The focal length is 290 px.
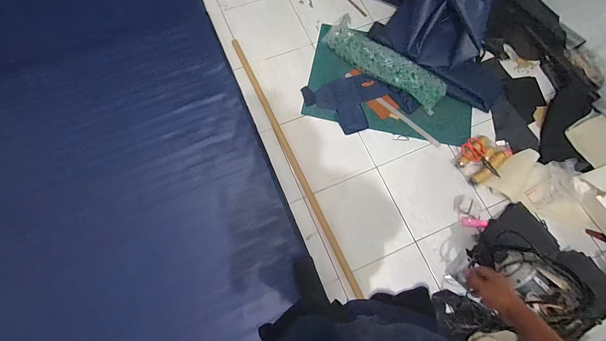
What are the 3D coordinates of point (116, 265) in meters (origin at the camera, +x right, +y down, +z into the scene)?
(-0.910, 0.463, 1.428)

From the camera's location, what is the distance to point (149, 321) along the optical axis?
4.593ft

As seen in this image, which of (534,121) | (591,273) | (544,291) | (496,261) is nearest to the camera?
(544,291)

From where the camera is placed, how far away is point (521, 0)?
1.75 m

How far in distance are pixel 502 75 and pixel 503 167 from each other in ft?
1.76

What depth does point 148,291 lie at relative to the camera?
4.708 feet

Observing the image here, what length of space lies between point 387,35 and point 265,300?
1537 millimetres

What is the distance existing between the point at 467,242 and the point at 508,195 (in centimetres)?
31.5

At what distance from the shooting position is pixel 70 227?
4.681 feet

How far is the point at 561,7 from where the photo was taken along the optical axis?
5.523 ft

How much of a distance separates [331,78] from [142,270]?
141.3 centimetres

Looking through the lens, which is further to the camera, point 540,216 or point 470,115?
point 470,115

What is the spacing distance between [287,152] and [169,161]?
64.2cm

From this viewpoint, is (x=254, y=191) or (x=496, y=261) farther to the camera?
(x=254, y=191)

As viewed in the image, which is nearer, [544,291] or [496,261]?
[544,291]

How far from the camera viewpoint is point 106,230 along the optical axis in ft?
4.77

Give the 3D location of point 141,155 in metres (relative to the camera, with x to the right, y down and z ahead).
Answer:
(-0.865, -0.078, 1.569)

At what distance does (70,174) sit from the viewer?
149.9cm

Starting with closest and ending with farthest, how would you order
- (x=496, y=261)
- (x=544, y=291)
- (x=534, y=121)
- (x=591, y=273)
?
(x=544, y=291) < (x=496, y=261) < (x=591, y=273) < (x=534, y=121)

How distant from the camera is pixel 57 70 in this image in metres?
1.74

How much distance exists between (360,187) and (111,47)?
1736mm

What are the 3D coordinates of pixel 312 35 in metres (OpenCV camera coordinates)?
(0.056, -0.785, 1.696)

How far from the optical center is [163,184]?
1.53 meters
